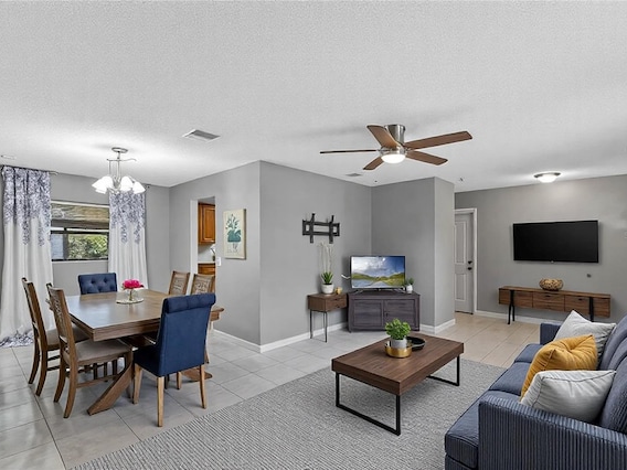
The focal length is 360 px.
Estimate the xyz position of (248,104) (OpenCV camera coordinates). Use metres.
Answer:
(-0.48, -0.98, 2.65)

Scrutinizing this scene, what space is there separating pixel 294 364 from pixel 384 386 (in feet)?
5.57

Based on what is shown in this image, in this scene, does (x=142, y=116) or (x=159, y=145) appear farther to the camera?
(x=159, y=145)

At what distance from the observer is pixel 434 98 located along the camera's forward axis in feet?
8.37

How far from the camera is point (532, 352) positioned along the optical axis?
3.04 meters

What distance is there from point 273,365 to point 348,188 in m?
3.11

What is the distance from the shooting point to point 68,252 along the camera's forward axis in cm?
537

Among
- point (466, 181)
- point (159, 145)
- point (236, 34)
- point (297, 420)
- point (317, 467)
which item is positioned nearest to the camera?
point (236, 34)

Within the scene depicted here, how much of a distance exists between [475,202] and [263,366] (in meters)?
5.07

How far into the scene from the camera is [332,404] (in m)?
3.02

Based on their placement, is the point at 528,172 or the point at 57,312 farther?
the point at 528,172

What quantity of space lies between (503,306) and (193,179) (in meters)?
5.84

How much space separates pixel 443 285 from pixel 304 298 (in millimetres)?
2294

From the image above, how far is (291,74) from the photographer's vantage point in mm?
2186

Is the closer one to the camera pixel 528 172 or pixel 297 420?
pixel 297 420

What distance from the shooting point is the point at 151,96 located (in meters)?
2.48

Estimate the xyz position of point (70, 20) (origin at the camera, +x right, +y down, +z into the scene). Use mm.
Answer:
(-1135, -1000, 1643)

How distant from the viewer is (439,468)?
218 centimetres

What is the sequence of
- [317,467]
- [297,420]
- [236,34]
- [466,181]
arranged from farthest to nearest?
[466,181]
[297,420]
[317,467]
[236,34]

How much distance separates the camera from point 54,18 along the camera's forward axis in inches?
64.1

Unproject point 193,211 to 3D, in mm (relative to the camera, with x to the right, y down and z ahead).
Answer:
(-2024, -400, 5973)

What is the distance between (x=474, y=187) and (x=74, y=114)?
601cm

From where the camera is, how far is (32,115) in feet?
9.24
